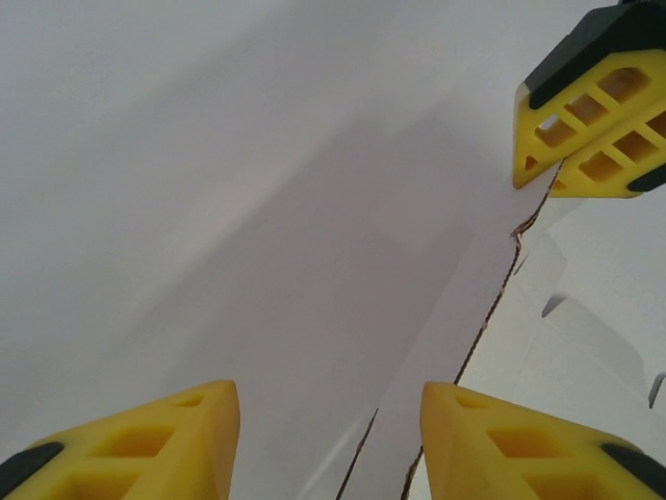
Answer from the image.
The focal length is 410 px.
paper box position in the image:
(593,344)
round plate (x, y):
not in frame
